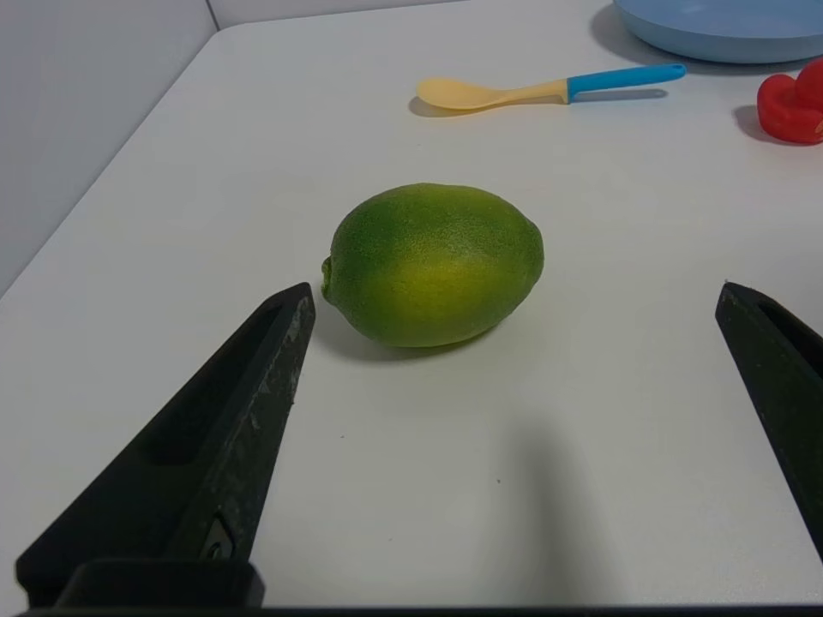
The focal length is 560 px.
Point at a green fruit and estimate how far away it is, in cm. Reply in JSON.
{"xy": [435, 263], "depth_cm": 19.0}
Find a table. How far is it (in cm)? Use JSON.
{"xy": [651, 412], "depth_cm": 20.2}
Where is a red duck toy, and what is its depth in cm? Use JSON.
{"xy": [806, 101], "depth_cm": 30.3}
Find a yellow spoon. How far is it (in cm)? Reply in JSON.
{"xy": [539, 89], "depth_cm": 37.3}
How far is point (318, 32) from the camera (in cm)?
52.1
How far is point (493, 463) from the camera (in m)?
0.19
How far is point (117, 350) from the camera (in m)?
0.25
